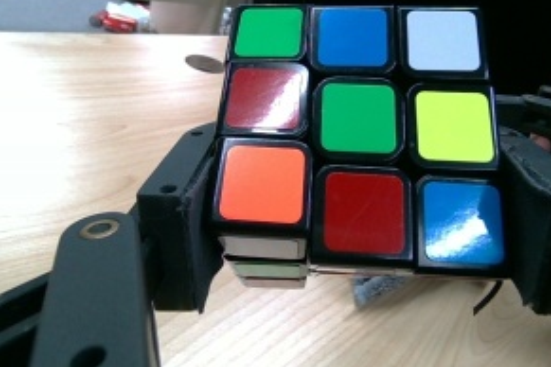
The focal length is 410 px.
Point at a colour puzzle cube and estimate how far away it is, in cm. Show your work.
Location: (358, 139)
Edge pixels: (217, 149), (496, 135)
Apparent size = √((496 − 217)² + (149 − 135)²) = 279 px
Actual size ≈ 6.0 cm
Distance = focal length × actual size / apparent size = 410 × 6.0 / 279 = 8.8 cm
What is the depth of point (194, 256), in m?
0.08
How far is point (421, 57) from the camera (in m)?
0.09
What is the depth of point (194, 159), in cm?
8.5
